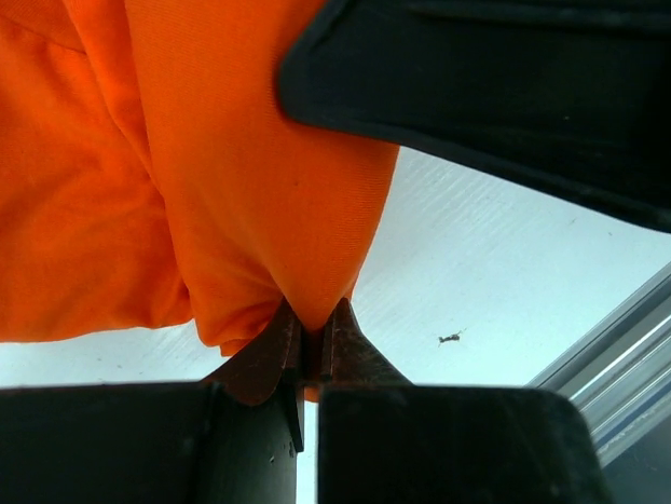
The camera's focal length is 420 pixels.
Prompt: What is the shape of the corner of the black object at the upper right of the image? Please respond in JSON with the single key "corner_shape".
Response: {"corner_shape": "rounded"}

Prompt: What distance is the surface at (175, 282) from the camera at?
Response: In camera coordinates, the surface at (175, 282) has a depth of 16 centimeters.

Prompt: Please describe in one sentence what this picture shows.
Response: The picture shows a dark gripper pinching a piece of orange fabric above a white surface, with a black object at the upper right and a metallic strip at the lower right.

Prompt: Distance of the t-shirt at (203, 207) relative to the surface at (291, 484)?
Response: As the crow flies, the surface at (291, 484) to the t-shirt at (203, 207) is 8 centimeters.

